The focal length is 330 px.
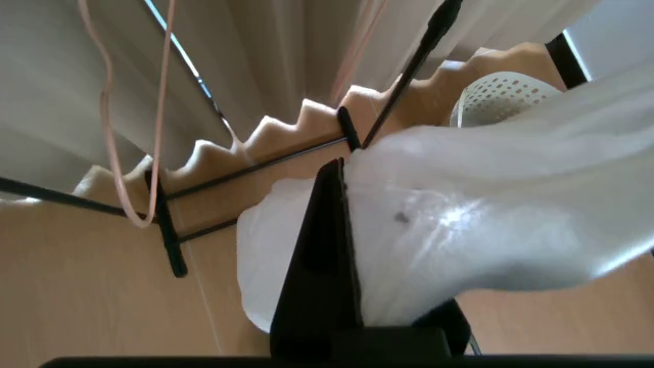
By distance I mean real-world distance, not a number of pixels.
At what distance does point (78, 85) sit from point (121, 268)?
751 mm

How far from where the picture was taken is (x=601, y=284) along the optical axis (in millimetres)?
1261

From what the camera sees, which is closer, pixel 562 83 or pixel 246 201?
pixel 246 201

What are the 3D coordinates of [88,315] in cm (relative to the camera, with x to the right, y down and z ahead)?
(-79.9, 44.5, 112.4)

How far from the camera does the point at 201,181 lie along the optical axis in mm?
1238

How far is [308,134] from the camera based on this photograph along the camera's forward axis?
4.277ft

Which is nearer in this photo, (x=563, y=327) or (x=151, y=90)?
(x=151, y=90)

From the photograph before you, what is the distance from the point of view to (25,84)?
60.5 centimetres

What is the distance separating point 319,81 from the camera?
44.10 inches

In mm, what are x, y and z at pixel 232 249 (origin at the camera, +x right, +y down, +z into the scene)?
(-327, 235, 1196)

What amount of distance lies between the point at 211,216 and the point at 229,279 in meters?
0.24

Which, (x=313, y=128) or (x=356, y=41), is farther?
(x=313, y=128)

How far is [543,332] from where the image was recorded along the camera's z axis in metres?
1.21

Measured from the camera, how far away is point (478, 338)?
1185mm

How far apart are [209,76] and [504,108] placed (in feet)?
3.38

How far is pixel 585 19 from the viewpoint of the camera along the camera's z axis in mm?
1252

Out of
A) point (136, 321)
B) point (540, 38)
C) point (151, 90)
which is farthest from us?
point (540, 38)

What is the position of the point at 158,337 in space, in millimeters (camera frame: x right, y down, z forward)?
(-558, 520, 1123)

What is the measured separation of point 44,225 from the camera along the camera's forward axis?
117.9 cm

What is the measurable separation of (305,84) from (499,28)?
0.73m

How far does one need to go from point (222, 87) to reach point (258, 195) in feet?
1.62

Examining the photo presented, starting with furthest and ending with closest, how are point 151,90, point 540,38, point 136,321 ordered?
point 540,38
point 136,321
point 151,90

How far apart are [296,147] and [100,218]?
0.75 m
